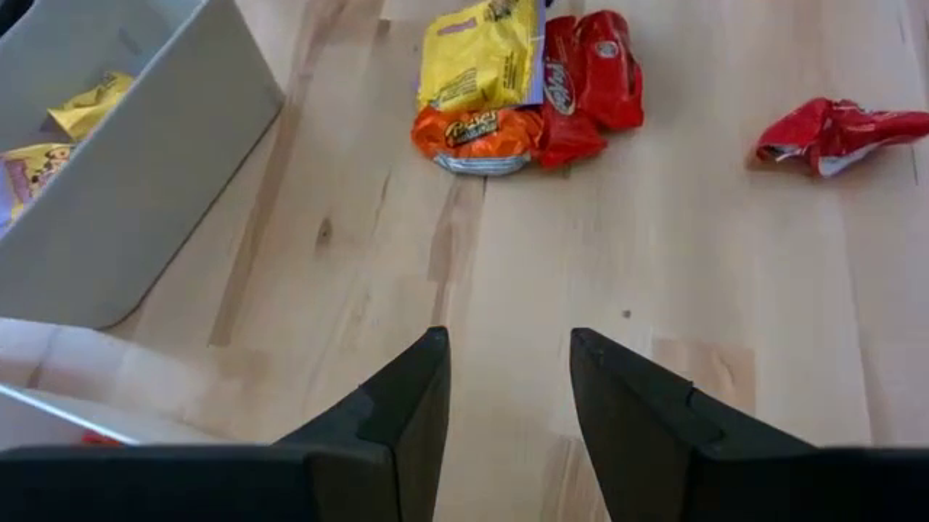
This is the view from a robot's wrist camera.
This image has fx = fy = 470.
Question: Would the gripper have to move left or right to meet the grey bin @ (92,244)?
Answer: left

Question: fingertips to the yellow packet @ (482,45) under 36 centimetres? Answer yes or no.
Answer: yes

Question: Report the depth value at the grey bin @ (92,244). No need to be exact. Say it as you would aloud.
Answer: twenty-one centimetres

